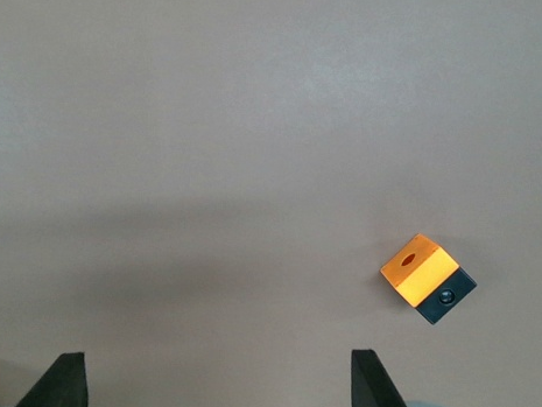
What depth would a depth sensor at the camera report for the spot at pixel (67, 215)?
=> roughly 58.8 cm
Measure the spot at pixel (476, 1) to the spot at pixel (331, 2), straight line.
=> roughly 17.5 cm
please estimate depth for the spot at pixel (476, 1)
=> roughly 54.9 cm
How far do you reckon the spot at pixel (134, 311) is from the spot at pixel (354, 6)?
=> roughly 48.9 cm
